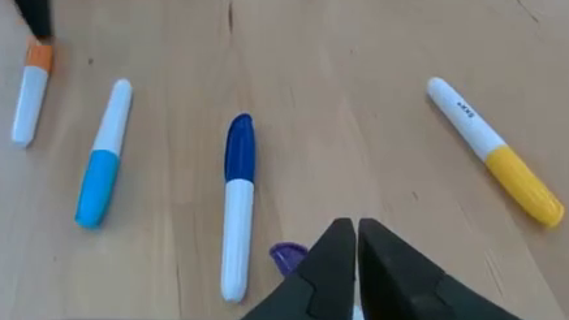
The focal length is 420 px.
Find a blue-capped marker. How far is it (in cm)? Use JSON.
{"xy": [104, 158], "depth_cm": 20.0}
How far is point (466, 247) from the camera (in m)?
0.17
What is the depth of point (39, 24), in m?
0.20
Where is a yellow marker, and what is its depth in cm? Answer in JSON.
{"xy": [518, 180], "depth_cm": 17.3}
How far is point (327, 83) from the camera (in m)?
0.23
